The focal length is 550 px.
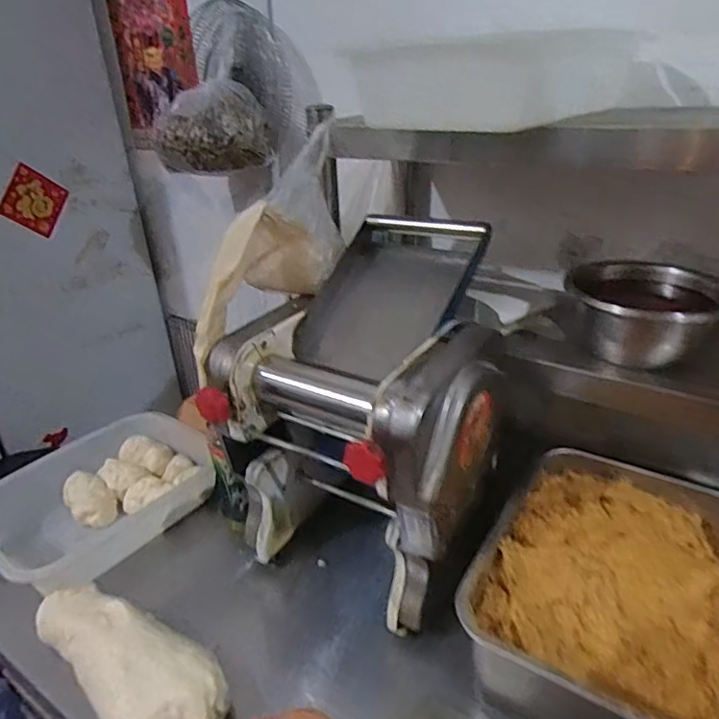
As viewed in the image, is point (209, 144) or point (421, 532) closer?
point (421, 532)

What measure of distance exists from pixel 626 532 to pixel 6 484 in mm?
899

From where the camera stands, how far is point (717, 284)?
67.7 cm

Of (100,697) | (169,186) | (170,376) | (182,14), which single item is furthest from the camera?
(170,376)

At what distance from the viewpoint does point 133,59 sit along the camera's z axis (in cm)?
134.0

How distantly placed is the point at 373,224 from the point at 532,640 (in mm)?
568

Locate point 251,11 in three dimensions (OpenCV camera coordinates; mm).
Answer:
(-199, -643, 1008)

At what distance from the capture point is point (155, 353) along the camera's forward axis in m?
1.733

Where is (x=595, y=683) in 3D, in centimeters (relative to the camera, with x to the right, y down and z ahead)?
(24.1, 33.1, 55.7)

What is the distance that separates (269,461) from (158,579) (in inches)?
11.29

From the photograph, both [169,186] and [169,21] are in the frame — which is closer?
[169,21]

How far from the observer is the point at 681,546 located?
0.635 m

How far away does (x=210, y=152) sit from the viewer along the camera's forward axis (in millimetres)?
1037

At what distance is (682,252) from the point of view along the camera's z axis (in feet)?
2.767

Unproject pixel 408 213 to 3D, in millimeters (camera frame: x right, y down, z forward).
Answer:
(91, -272, 1021)

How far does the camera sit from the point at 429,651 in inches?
30.63

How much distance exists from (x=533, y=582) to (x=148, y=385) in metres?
1.442

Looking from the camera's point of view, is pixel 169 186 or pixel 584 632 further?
pixel 169 186

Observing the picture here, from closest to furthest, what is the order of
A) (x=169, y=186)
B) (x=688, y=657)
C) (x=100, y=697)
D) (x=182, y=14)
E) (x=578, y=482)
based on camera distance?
1. (x=688, y=657)
2. (x=100, y=697)
3. (x=578, y=482)
4. (x=182, y=14)
5. (x=169, y=186)

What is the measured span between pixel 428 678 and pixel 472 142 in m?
0.781

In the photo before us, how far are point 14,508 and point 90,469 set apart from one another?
14.0 cm

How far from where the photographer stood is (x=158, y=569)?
84.4 cm

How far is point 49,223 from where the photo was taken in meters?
1.336
